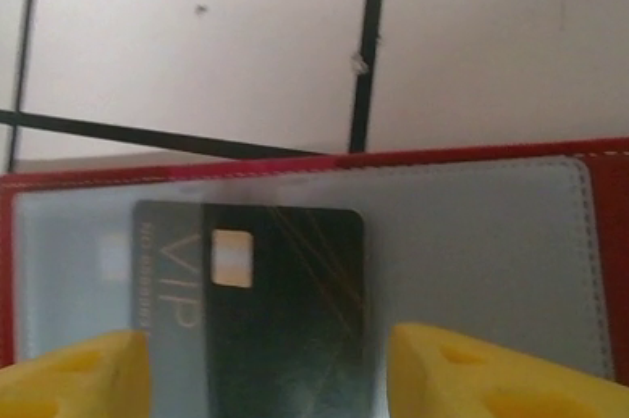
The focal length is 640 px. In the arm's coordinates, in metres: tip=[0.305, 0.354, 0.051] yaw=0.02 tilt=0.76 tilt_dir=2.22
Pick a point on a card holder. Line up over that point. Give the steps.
Card holder: at (495, 233)
Spot straight below the gripper: (354, 321)
Offset right in the image ~ 0.027 m
Offset up in the image ~ 0.016 m
Image right, in the arm's axes = (cos(yaw), sin(yaw)) = (cos(0.02), sin(0.02)) = (1.000, 0.020)
Image up, in the arm's axes = (-sin(yaw), cos(yaw)) = (-0.020, 1.000)
Move = offset right * image right + offset up * image up = 0.027 * (1.000, 0.020) + 0.016 * (-0.020, 1.000) = (0.027, 0.017) m
Goal = tip + move = (0.305, 0.354) + (0.027, 0.017) = (0.332, 0.371) m
Distance to move = sqrt(0.027**2 + 0.017**2) = 0.032 m
Lined up before moving (within 0.02 m)? 0.032 >= 0.02, so no
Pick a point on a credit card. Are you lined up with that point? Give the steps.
Credit card: at (257, 355)
Spot straight below the gripper: (354, 321)
Offset right in the image ~ -0.020 m
Offset up in the image ~ -0.008 m
Image right, in the arm's axes = (cos(yaw), sin(yaw)) = (cos(0.02), sin(0.02)) = (1.000, 0.020)
Image up, in the arm's axes = (-sin(yaw), cos(yaw)) = (-0.020, 1.000)
Move = offset right * image right + offset up * image up = -0.020 * (1.000, 0.020) + (-0.008) * (-0.020, 1.000) = (-0.020, -0.008) m
Goal = tip + move = (0.305, 0.354) + (-0.020, -0.008) = (0.285, 0.346) m
Distance to move = sqrt((-0.020)**2 + (-0.008)**2) = 0.022 m
Lined up (within 0.02 m)? 0.022 >= 0.02, so no
